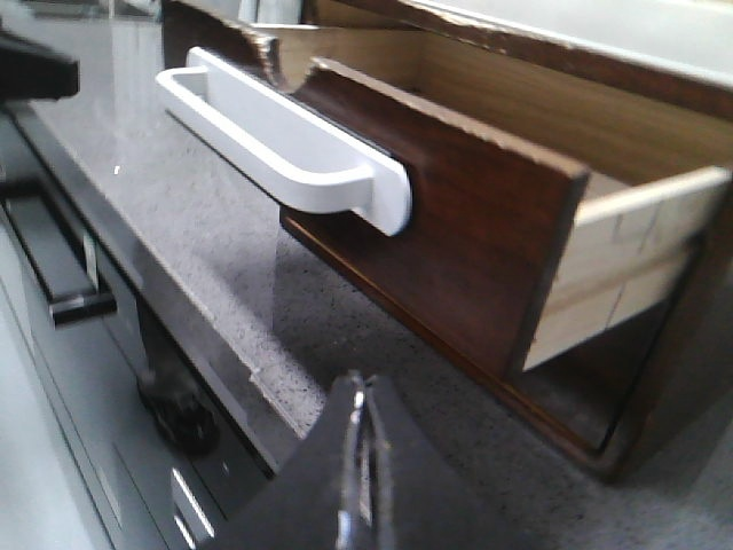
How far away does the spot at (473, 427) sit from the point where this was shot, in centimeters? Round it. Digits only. 33
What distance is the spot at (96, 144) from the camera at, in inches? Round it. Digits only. 25
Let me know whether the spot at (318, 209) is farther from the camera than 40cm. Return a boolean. False
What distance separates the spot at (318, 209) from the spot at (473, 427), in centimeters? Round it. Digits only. 19
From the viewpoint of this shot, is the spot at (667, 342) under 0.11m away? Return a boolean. False
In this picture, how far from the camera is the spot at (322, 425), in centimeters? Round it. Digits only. 9
